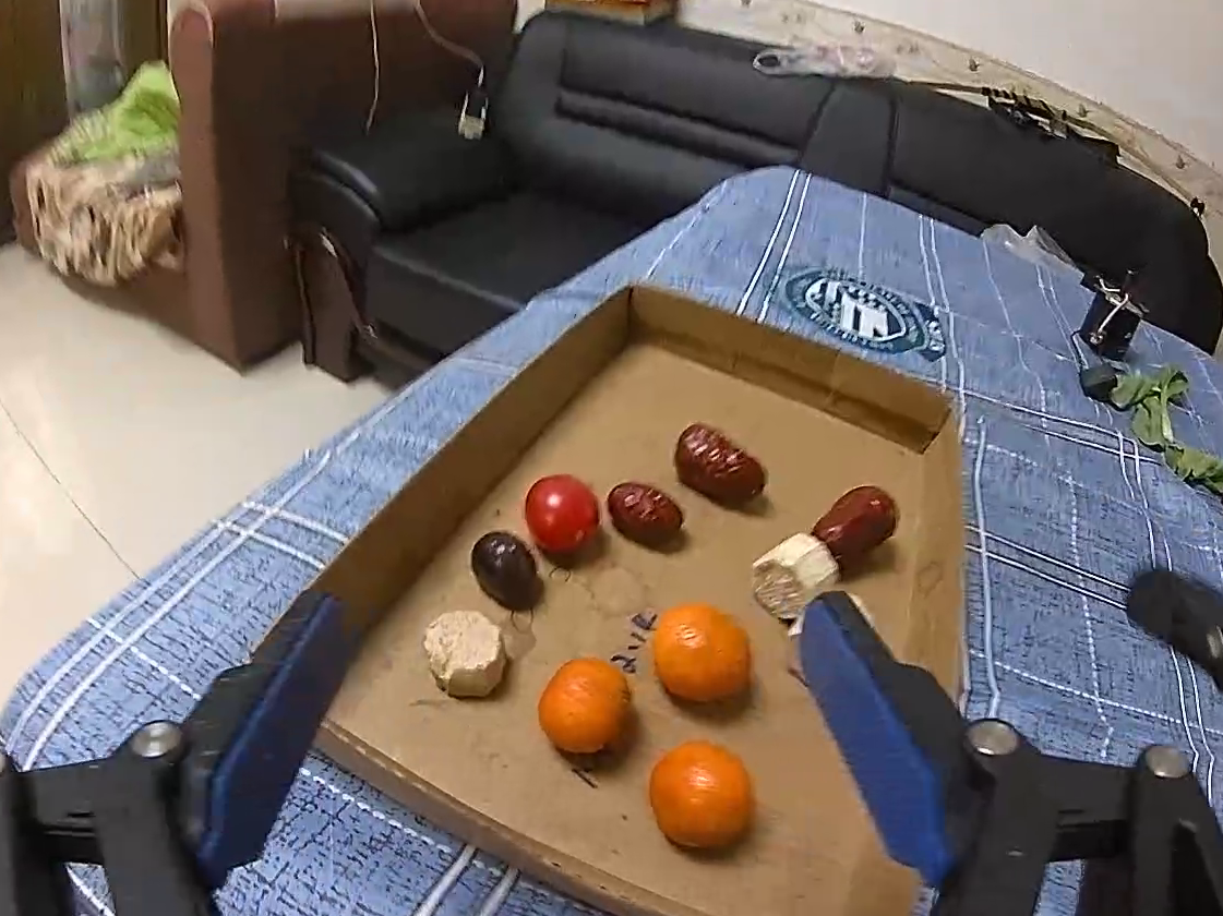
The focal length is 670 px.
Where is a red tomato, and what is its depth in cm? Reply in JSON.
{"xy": [563, 511], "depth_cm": 25.2}
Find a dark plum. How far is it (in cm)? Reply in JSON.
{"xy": [505, 568], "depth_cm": 23.5}
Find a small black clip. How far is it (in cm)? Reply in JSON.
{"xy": [1114, 326], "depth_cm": 48.6}
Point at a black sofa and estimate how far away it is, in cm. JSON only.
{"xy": [688, 141], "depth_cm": 140.7}
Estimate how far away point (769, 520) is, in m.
0.29
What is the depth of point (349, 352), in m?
1.51
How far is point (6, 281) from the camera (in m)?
1.84
